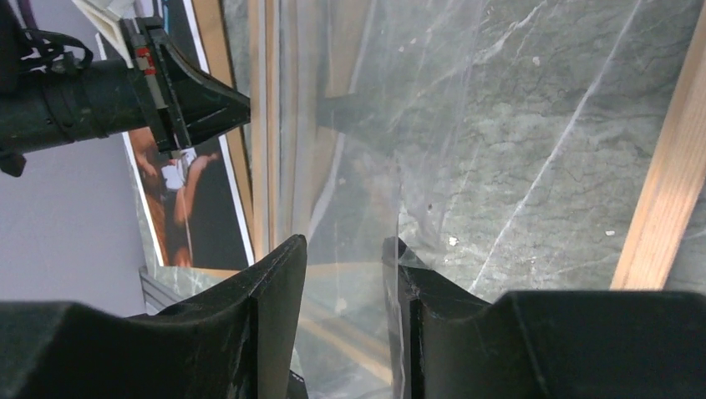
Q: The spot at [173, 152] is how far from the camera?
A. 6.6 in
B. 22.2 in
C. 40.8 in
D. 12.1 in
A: D.
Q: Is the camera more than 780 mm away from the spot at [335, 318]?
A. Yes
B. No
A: B.
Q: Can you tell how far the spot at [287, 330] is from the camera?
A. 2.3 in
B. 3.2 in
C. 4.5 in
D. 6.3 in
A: C.
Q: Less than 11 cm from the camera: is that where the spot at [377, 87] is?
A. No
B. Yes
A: A.
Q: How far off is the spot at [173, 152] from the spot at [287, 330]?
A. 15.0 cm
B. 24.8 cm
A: B.
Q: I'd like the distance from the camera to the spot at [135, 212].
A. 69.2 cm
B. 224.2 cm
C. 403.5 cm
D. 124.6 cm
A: A.
